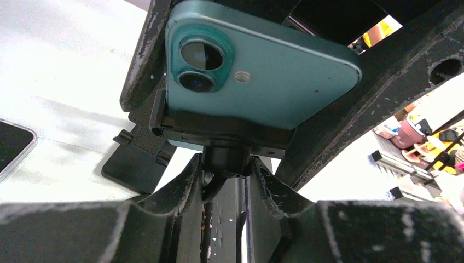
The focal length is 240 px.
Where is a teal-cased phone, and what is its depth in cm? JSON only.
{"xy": [255, 71], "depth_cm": 8.1}
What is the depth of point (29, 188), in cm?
24.6
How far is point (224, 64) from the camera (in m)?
0.079
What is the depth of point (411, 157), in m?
3.254
